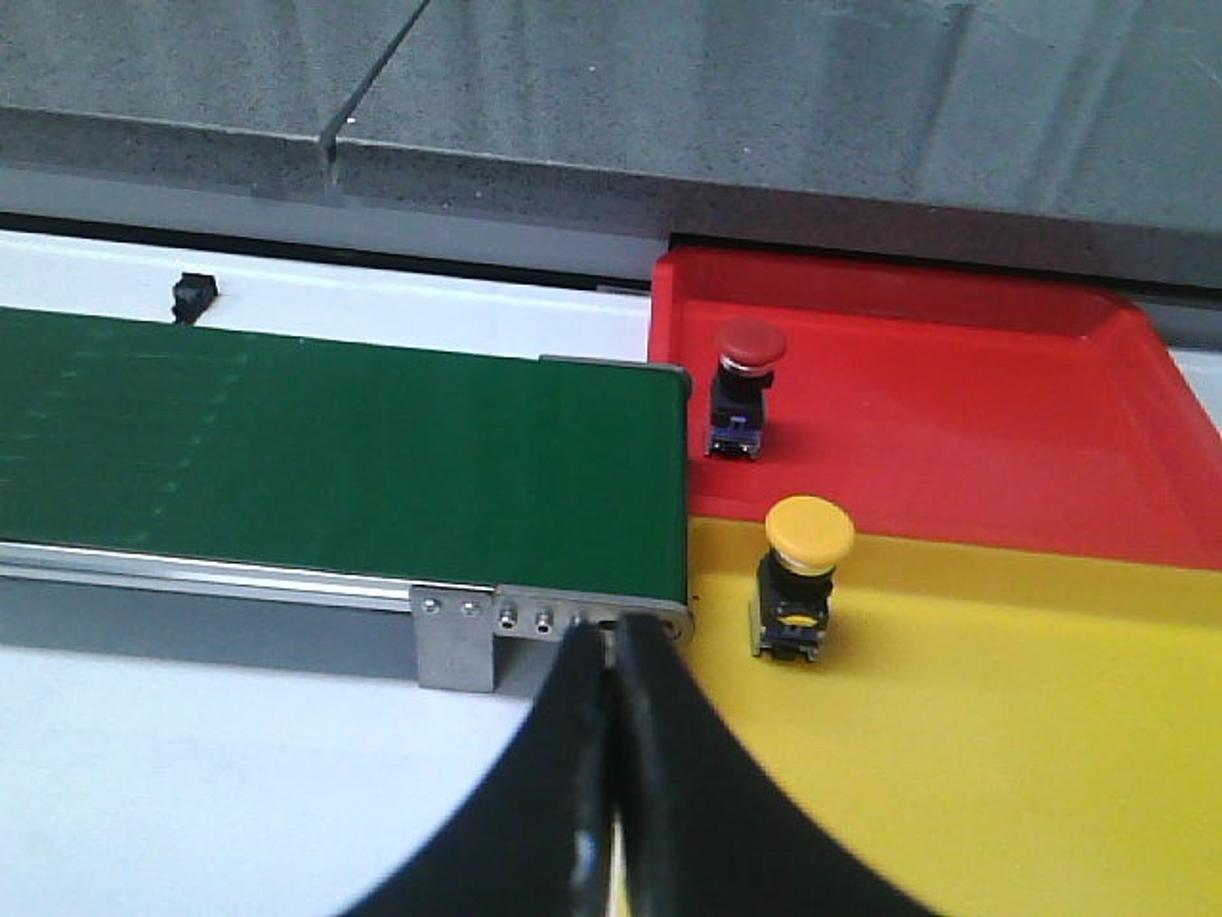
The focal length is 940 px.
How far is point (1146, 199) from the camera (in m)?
0.613
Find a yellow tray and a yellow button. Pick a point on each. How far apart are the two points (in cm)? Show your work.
Yellow tray: pixel (1003, 725), depth ≈ 41.7 cm
Yellow button: pixel (808, 530), depth ≈ 39.6 cm
Gap across the image ≈ 12.5 cm
Depth gap = 41.7 - 39.6 = 2.1 cm
Distance = sqrt(gap across the image^2 + depth gap^2) = sqrt(12.5^2 + 2.1^2) = 12.7 cm
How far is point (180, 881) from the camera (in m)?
0.349
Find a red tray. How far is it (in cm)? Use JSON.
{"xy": [1003, 411], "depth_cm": 58.3}
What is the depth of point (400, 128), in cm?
60.9
